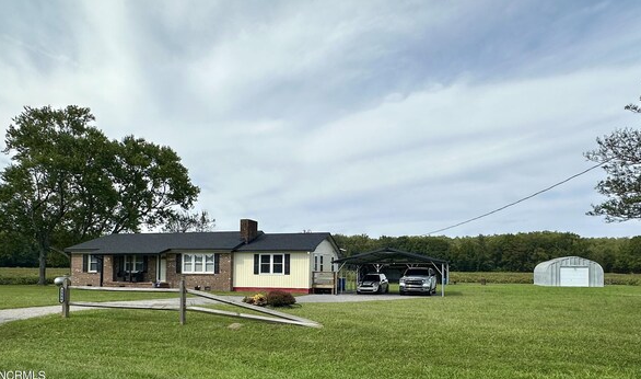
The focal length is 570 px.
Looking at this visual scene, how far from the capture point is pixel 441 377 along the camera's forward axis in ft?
27.1

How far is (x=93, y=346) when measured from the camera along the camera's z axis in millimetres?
10813

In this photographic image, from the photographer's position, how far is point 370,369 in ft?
28.8

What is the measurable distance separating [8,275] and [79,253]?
43.1ft

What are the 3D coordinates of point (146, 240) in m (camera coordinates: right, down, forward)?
(-11.85, 3.46, 38.73)

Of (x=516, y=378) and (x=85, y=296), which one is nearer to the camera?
(x=516, y=378)

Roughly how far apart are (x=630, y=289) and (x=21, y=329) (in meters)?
43.3

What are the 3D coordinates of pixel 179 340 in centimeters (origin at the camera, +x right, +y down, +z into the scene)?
(-286, 306, 1161)

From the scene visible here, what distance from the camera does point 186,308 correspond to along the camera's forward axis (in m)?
13.8

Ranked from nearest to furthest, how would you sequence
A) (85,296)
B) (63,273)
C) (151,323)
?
(151,323) → (85,296) → (63,273)

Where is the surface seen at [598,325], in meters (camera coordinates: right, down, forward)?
(6.79, 3.32, 14.15)

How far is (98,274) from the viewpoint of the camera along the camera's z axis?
125ft

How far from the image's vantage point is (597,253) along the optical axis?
8060cm

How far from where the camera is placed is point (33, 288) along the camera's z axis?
36211 mm

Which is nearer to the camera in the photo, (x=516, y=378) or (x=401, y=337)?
(x=516, y=378)

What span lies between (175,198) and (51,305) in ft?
115

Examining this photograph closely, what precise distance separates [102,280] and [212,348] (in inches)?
1185

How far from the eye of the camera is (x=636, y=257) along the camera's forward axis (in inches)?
3021

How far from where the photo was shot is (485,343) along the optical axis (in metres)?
10.9

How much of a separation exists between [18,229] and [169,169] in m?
13.6

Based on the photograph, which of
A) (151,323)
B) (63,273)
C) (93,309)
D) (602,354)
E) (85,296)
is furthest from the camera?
(63,273)

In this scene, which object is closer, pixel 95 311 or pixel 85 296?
pixel 95 311

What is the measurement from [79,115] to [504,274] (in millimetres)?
49331
